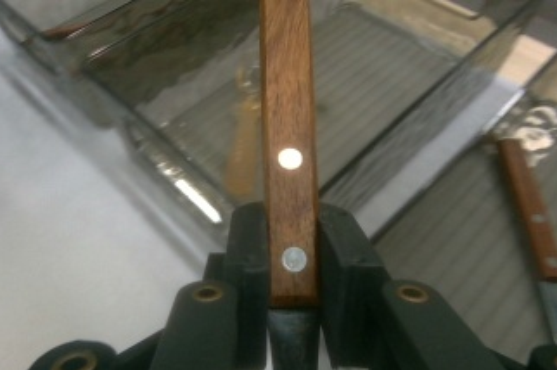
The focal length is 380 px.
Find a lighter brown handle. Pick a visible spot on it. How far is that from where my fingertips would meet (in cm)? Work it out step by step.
Where the fingertips would meet: at (285, 229), depth ≈ 11.2 cm
Lighter brown handle: at (521, 182), depth ≈ 23.4 cm
Forward = object depth - fingertip depth = 23.4 - 11.2 = 12.2 cm
Right of the fingertips ≈ 15.8 cm
Down from the fingertips ≈ -2.2 cm
Distance = √(forward² + right² + down²) = √(12.2² + 15.8² + (-2.2)²) = 20.1 cm
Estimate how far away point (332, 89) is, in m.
0.296
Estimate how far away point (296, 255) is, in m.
0.086
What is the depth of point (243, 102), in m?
0.282
